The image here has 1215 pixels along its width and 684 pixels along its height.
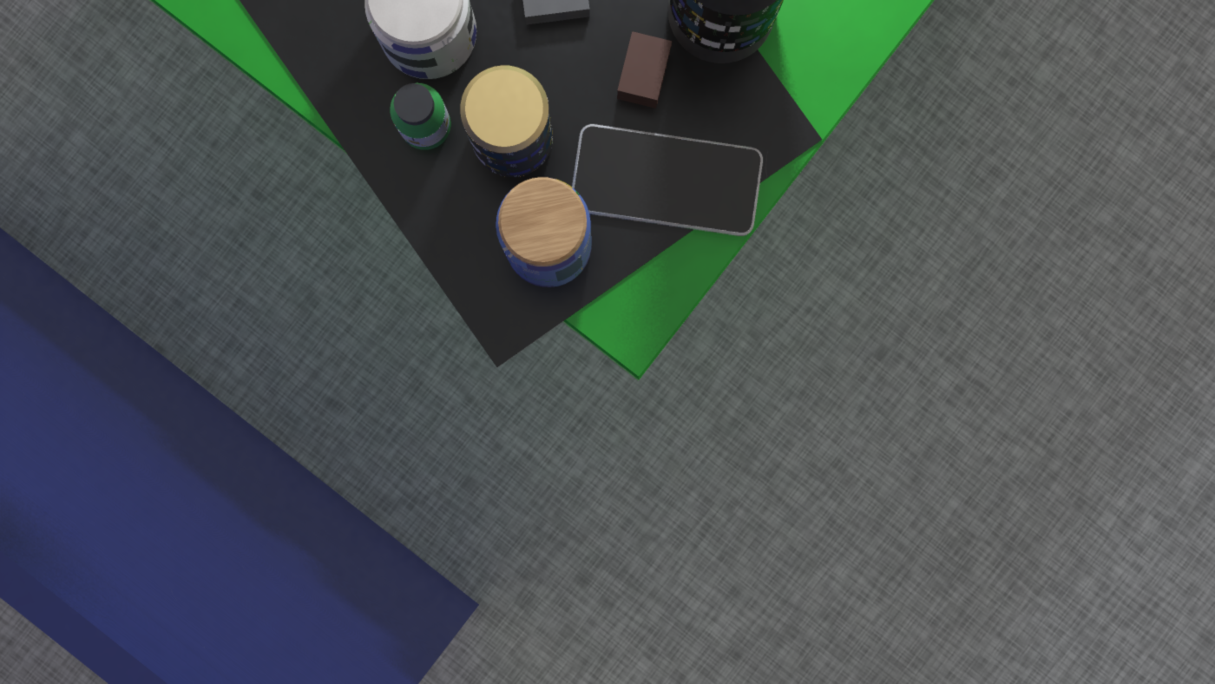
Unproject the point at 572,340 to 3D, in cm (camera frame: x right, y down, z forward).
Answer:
(-4.4, -0.2, 213.2)

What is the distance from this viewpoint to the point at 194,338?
213.1cm

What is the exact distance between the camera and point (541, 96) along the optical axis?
125.8 cm

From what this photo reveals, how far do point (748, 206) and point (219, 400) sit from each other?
0.980 m

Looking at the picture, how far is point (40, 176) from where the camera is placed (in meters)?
2.143

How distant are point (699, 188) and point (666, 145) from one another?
4.5cm

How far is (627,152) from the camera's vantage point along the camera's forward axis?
1.370m

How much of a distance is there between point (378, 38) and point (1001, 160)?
1.091m

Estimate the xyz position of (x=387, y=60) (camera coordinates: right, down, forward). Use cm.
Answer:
(-18.0, -23.0, 138.3)

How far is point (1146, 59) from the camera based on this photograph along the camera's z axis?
2.157 meters

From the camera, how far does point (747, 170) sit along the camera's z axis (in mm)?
1370

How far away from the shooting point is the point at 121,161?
84.41 inches

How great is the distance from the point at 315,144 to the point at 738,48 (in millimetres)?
939

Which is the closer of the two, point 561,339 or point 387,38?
point 387,38

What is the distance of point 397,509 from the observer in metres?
2.118

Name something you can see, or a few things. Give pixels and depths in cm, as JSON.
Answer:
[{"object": "can", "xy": [508, 121], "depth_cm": 125.7}, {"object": "phone", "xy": [667, 180], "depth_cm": 136.9}]

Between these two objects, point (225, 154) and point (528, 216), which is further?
point (225, 154)

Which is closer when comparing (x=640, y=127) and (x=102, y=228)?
(x=640, y=127)
